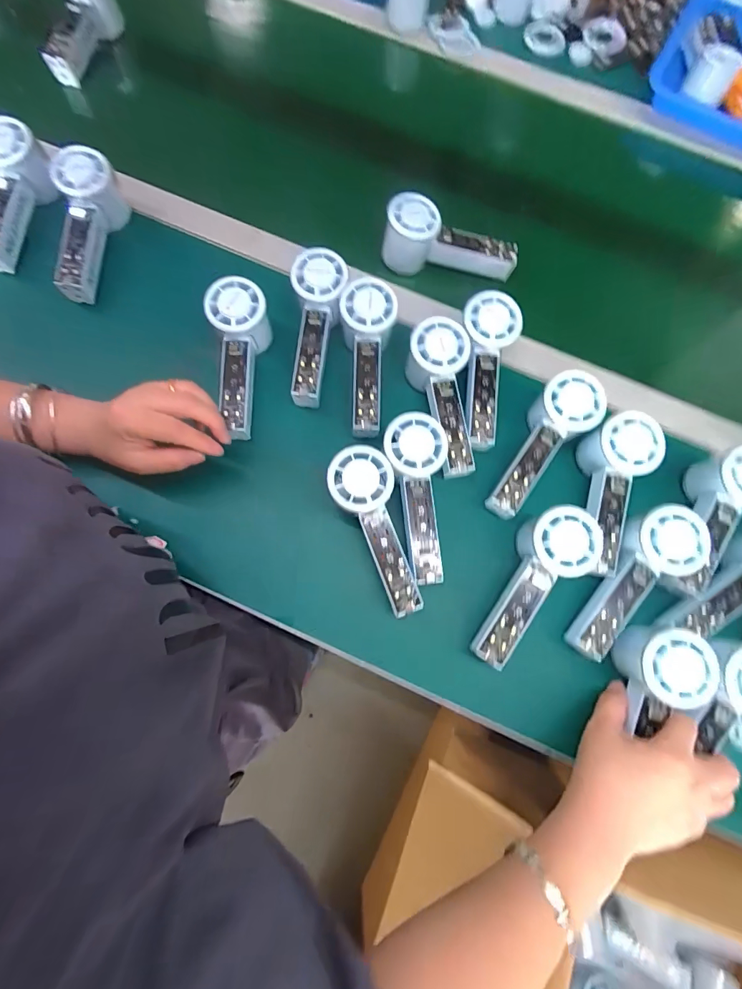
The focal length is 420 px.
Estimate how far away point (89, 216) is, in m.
0.431
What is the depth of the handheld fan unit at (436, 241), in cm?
48.6
